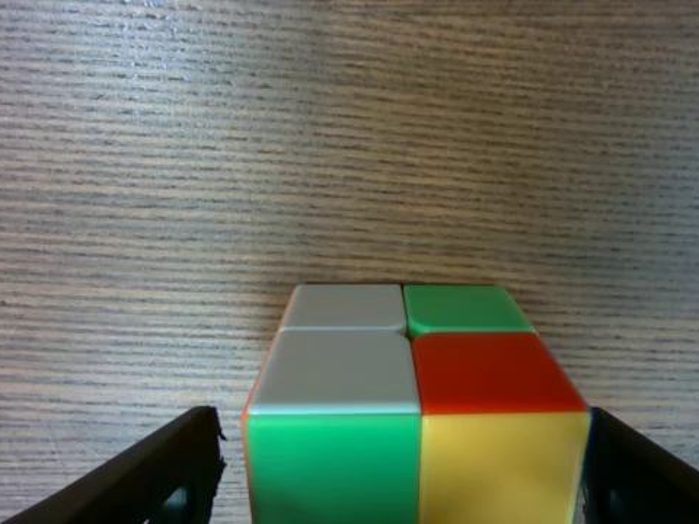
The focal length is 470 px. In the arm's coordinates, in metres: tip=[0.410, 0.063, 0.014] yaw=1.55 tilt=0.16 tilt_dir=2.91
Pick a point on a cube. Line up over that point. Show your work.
Cube: pixel (447, 307)
Spot straight below the gripper: (394, 366)
Gap right in the picture ≈ 0.011 m
Gap up in the picture ≈ 0.023 m
Picture right, in the arm's axes = (cos(yaw), sin(yaw)) = (cos(1.55), sin(1.55)) = (0.021, 1.000)
Picture up, in the arm's axes = (-sin(yaw), cos(yaw)) = (-1.000, 0.021)
Move = gap right × picture right + gap up × picture up = 0.011 × (0.021, 1.000) + 0.023 × (-1.000, 0.021) = (-0.023, 0.011) m
Goal = tip + move = (0.410, 0.063) + (-0.023, 0.011) = (0.387, 0.074) m
Distance to move = √((-0.023)² + 0.011²) = 0.025 m
Lined up already (within 0.02 m)? 0.025 ≥ 0.02, so no
